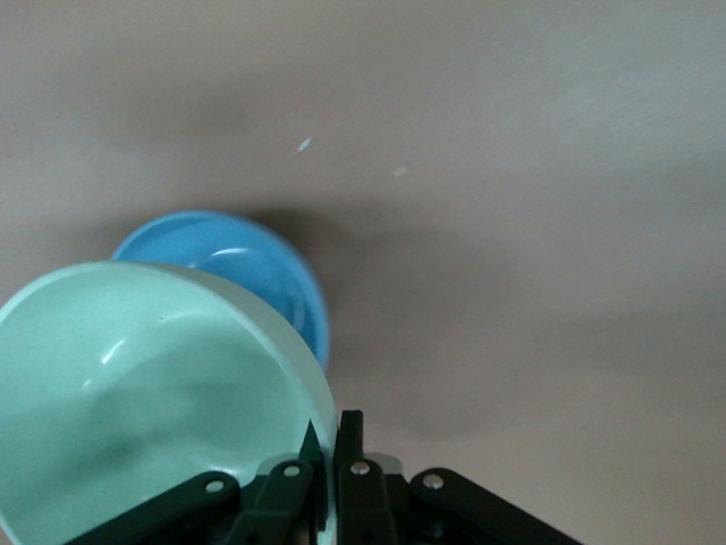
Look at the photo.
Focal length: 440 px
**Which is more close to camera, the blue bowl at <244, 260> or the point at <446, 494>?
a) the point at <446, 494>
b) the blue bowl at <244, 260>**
a

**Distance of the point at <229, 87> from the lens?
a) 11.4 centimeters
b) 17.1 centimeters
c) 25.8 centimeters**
c

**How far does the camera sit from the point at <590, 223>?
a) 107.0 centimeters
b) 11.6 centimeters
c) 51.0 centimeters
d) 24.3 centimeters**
d

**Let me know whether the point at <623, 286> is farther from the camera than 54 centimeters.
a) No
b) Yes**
a

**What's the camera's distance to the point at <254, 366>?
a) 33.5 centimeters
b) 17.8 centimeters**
b

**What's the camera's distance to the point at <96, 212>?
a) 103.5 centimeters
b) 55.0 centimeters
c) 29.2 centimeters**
c

